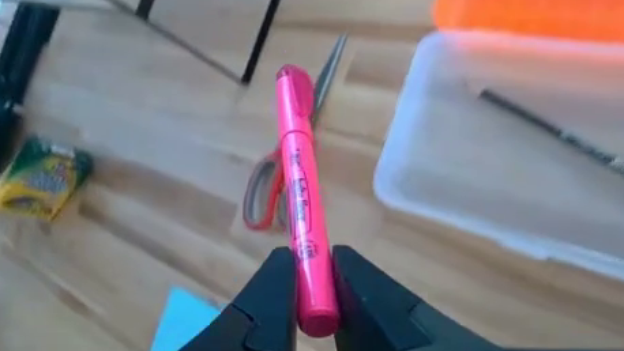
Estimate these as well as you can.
Question: distance from the thin pencil at (585, 147) to the pink pen at (304, 210)? Report lengths in cm. Just the number.
Answer: 27.2

Question: ok so the thin pencil at (585, 147) and the pink pen at (304, 210), which one is further away from the camera in this shot
Answer: thin pencil

Question: How far is the point at (367, 291) from where the picture was taken? Report lengths in cm. Just the number.
Answer: 8.0

Question: Need the closer of the point at (510, 291) and the point at (285, 15) to the camera.
Answer: point at (510, 291)

Question: In terms of distance to the camera, which is greater: the point at (435, 313) or the point at (254, 56)?
Answer: point at (254, 56)

Question: Of the point at (354, 83) and the point at (154, 136), which lies nearer to the camera?
Answer: point at (354, 83)

